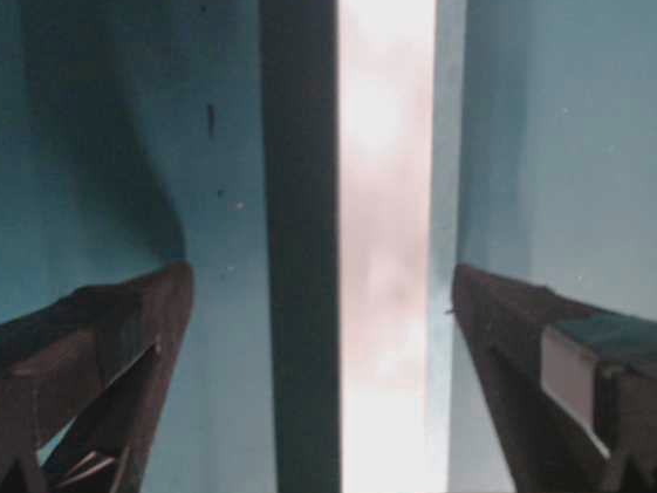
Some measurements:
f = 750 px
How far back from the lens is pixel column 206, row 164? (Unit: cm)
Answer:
Approx. 16.8 cm.
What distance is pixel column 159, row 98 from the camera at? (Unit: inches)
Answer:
Approx. 6.4 in.
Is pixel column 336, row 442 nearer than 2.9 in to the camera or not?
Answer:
No.
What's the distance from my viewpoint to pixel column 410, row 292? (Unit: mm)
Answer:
Approx. 167 mm.
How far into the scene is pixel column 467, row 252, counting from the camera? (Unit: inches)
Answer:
Approx. 6.8 in.
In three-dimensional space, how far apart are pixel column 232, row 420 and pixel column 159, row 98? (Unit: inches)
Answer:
Approx. 3.1 in.
